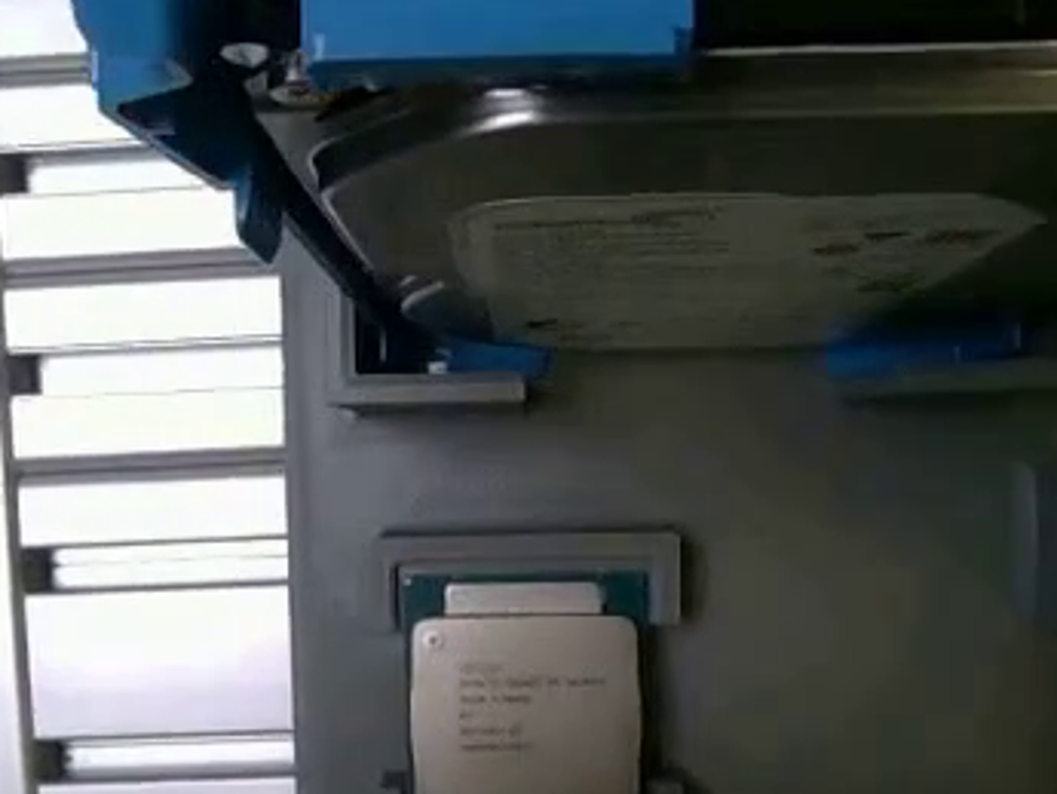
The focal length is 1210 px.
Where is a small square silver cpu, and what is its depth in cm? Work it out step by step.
Position in the image: (522, 700)
Edge pixels: (412, 728), (641, 728)
Size in the image = 641 - 412 = 229 px
Real size: about 4.2 cm
Distance = focal length * real size / size in the image = 1210 * 4.2 / 229 = 22.2 cm
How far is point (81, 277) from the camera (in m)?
0.240
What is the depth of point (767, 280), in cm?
15.3
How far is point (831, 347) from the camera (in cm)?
22.4
